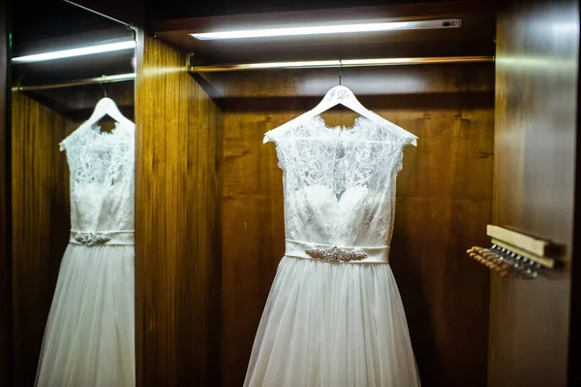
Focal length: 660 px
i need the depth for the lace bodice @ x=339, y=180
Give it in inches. 75.2
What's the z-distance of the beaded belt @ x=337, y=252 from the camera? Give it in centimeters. 188.4
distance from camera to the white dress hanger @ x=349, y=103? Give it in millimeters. 1934
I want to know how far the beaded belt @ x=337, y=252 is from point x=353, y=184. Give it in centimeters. 19.8
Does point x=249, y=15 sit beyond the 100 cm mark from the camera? Yes
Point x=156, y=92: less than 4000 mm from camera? Yes
